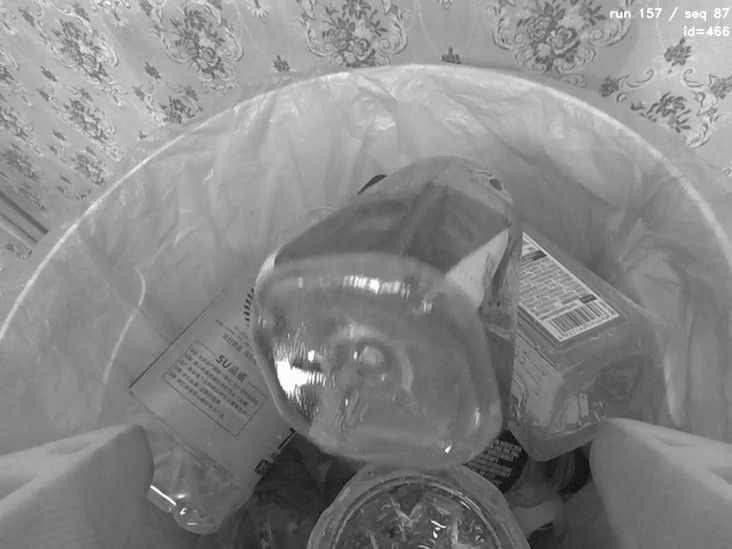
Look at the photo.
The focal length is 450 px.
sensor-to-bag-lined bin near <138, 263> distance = 8.8 in.
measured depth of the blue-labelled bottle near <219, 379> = 6.2 in.
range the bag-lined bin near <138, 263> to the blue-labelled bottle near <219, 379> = 4.0 in.
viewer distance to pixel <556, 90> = 7.2 in.
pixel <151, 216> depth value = 8.9 in.
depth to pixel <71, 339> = 7.6 in.
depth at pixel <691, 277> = 5.7 in.
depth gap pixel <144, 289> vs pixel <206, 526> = 3.1 in.
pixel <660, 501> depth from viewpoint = 2.9 in.
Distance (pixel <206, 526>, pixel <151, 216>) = 5.9 in.
